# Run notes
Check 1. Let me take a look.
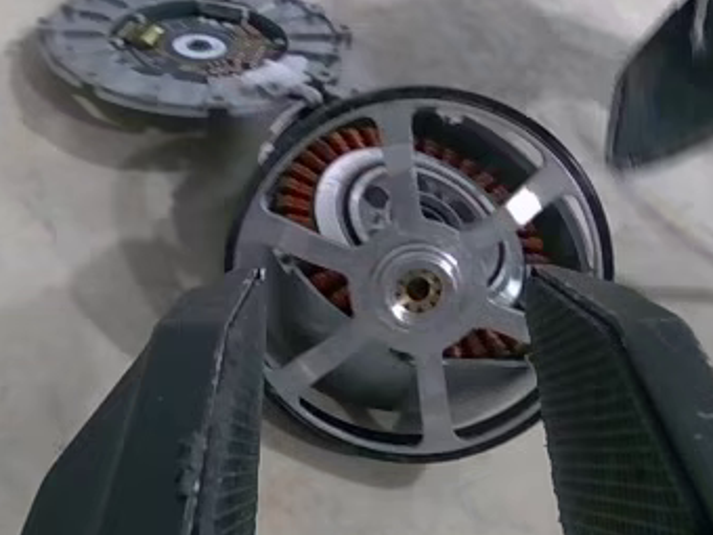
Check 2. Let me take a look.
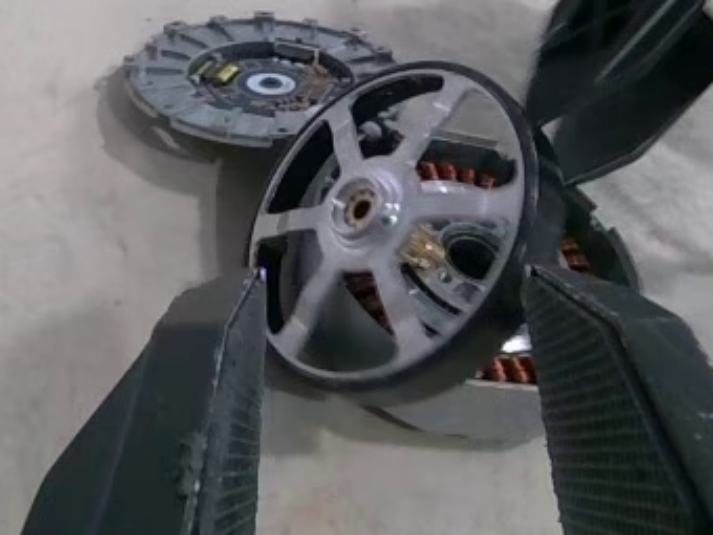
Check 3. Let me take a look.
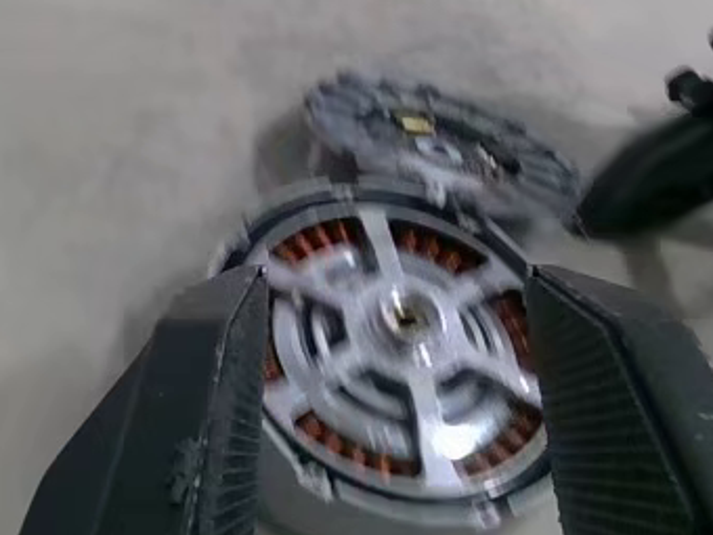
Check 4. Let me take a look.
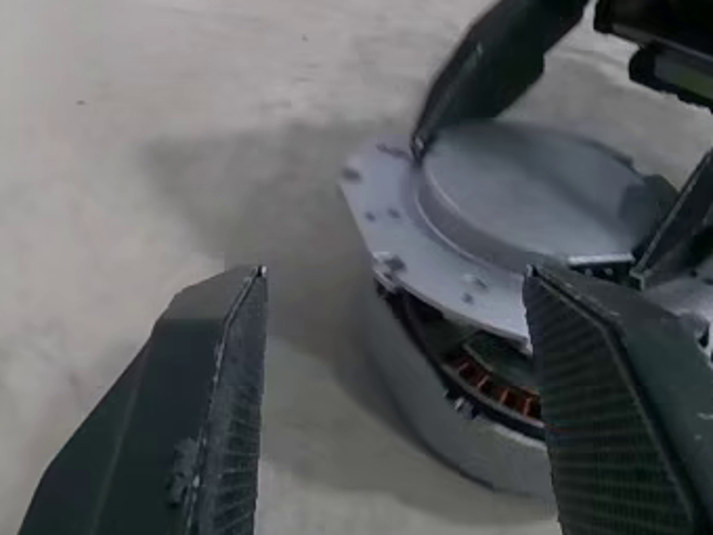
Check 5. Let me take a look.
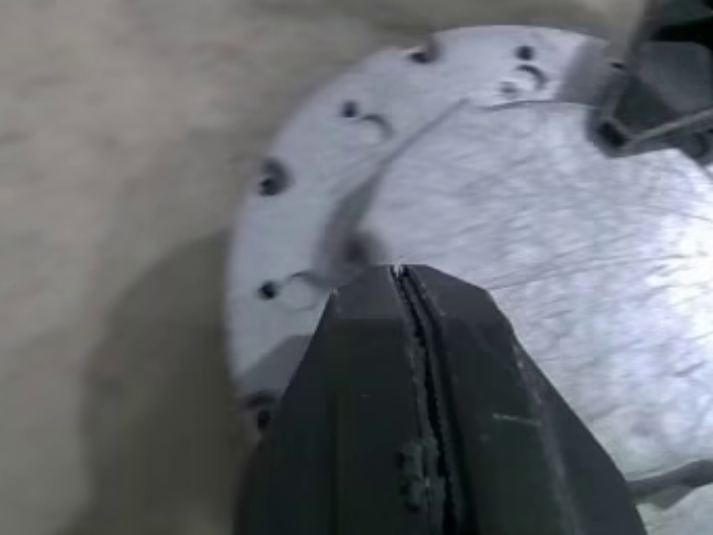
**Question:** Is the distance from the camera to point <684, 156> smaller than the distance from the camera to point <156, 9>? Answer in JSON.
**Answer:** {"answer": true}

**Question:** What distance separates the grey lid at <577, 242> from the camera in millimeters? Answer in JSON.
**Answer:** {"answer_mm": 119}

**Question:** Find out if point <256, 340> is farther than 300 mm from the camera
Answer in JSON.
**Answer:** {"answer": false}

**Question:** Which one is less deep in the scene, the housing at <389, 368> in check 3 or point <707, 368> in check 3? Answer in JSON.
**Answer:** {"answer": "point <707, 368> in check 3"}

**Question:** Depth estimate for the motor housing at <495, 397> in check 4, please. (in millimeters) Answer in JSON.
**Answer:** {"answer_mm": 184}

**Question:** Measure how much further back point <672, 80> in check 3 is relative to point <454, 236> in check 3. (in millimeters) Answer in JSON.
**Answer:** {"answer_mm": 90}

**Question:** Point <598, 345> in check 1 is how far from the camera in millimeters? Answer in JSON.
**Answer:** {"answer_mm": 80}

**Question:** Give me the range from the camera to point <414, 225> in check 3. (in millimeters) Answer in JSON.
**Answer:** {"answer_mm": 214}

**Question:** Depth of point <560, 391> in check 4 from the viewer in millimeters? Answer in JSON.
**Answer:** {"answer_mm": 96}

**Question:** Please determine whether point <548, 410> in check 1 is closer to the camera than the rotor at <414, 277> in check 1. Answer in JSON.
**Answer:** {"answer": true}

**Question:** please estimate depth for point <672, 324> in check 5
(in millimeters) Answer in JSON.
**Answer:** {"answer_mm": 116}

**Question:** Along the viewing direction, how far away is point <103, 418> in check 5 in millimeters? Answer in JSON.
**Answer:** {"answer_mm": 138}

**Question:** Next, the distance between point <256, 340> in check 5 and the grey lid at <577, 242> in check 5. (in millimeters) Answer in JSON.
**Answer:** {"answer_mm": 48}

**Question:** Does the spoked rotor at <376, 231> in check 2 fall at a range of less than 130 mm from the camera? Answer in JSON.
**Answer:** {"answer": false}

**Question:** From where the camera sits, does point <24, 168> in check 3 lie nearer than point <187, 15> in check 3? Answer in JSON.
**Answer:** {"answer": true}

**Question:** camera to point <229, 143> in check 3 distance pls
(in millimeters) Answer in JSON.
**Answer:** {"answer_mm": 270}

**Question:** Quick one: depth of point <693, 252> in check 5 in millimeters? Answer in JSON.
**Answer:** {"answer_mm": 121}

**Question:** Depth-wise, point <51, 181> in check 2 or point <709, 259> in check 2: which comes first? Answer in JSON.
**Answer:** {"answer": "point <51, 181> in check 2"}

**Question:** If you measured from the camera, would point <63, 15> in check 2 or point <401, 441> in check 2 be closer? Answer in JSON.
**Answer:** {"answer": "point <401, 441> in check 2"}

